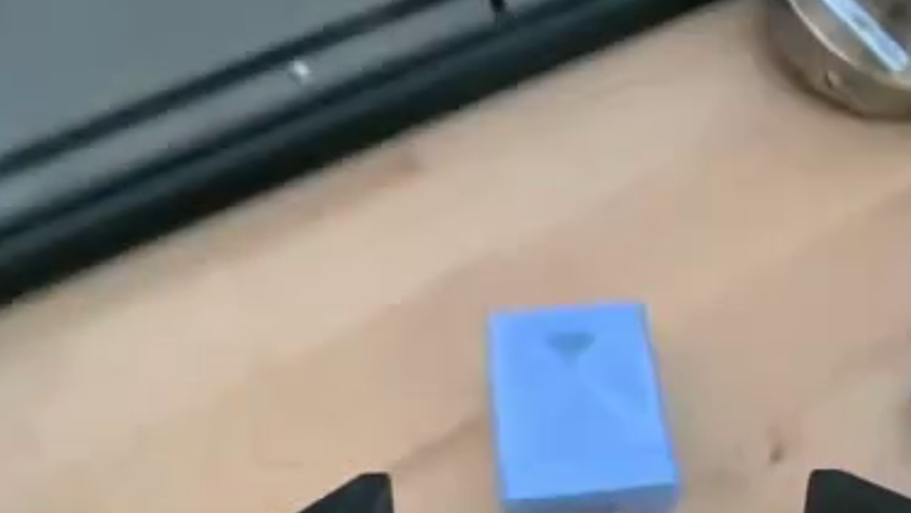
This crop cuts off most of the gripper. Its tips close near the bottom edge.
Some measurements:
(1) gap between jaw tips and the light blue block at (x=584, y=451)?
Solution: 3.7 inches
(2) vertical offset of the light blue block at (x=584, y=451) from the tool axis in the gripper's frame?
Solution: 1.4 inches down
